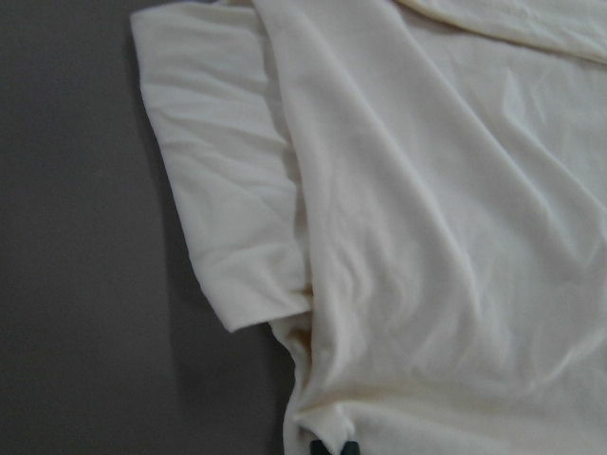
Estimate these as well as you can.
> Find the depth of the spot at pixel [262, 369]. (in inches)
6.7 inches
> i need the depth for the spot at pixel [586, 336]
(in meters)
0.191 meters
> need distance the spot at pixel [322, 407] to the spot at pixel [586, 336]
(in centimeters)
12.2 centimeters
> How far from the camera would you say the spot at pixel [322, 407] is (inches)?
6.3 inches
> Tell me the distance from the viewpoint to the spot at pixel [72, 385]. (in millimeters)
156 millimeters
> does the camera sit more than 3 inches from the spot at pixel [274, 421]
Yes
